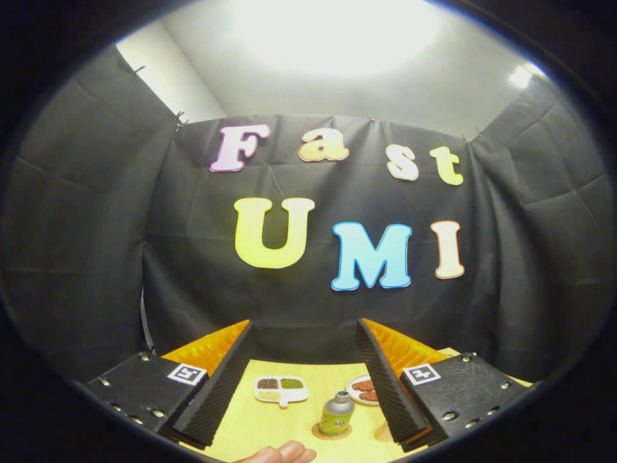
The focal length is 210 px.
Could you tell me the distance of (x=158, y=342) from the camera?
651 mm

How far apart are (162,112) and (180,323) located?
125.9cm

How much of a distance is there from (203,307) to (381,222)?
0.810 m

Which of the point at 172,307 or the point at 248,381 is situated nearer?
the point at 248,381

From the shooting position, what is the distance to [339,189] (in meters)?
0.842

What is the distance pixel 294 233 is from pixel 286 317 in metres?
0.359

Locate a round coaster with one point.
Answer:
[317, 433]

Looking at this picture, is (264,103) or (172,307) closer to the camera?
(172,307)

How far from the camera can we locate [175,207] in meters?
0.804

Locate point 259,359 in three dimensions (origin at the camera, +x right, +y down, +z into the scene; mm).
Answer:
(-191, 561, 655)

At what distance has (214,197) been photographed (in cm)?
82.3

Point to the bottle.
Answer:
(335,413)

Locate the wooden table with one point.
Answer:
(252, 425)

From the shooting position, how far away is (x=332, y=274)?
0.750 m

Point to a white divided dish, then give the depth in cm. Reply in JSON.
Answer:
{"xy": [279, 390], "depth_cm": 41.4}

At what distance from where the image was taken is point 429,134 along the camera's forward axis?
38.97 inches

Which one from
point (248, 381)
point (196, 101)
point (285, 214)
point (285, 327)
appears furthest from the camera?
point (196, 101)

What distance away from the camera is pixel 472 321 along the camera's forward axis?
70.9cm

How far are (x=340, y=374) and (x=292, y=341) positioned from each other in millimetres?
235

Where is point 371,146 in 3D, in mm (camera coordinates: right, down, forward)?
(308, -481, 923)

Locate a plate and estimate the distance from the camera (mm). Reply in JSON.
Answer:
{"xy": [355, 393], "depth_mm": 400}

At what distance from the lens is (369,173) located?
0.871m
